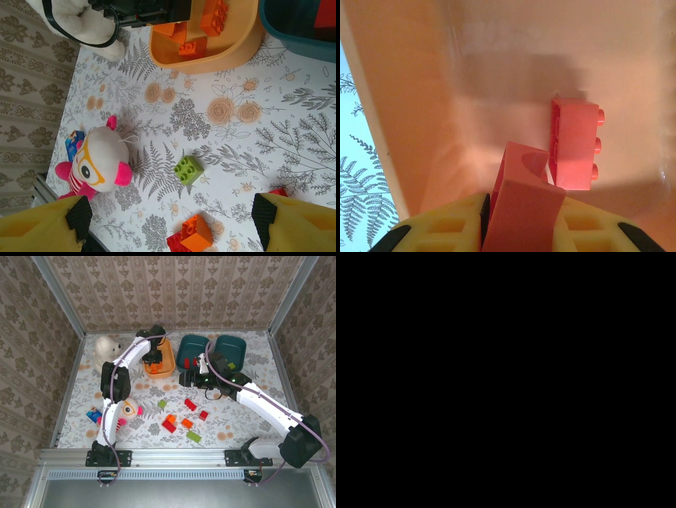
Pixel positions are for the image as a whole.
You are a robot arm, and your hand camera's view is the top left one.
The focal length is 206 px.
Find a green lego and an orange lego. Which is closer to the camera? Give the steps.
Green lego: pixel (188, 169), depth ≈ 29.4 cm
Orange lego: pixel (194, 239), depth ≈ 26.4 cm
Depths: 26.4 < 29.4
Answer: orange lego
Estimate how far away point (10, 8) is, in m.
0.534
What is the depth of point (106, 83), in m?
0.498
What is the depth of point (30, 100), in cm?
61.0
